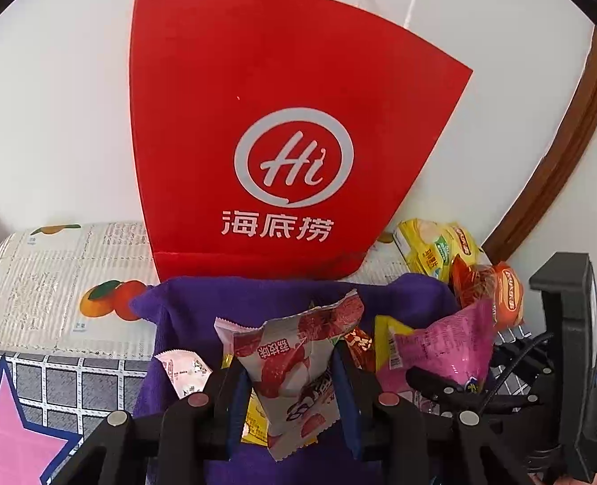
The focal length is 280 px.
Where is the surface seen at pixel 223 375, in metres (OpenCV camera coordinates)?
(-0.026, 0.046, 0.085)

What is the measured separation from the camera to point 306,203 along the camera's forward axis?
0.715 ft

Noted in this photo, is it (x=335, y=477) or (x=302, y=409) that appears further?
(x=335, y=477)

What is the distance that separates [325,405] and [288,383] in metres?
0.03

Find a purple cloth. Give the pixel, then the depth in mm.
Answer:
(189,325), 220 mm

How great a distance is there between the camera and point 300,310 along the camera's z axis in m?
0.26

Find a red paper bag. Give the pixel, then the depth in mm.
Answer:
(279, 124), 163 mm

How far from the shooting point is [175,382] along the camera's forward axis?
160 millimetres

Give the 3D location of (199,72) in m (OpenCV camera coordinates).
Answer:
(-0.054, -0.099, 0.126)

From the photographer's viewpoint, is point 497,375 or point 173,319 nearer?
point 173,319

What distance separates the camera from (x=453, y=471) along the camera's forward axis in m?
0.04

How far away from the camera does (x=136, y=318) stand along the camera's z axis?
22.6 cm

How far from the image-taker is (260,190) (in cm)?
20.2

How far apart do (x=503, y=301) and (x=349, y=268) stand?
0.826 feet

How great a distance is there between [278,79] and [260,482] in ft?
0.92

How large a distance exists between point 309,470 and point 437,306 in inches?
9.35

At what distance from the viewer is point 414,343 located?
194mm

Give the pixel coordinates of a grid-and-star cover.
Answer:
(29, 414)

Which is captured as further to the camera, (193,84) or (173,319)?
(173,319)

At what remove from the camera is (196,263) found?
247 millimetres
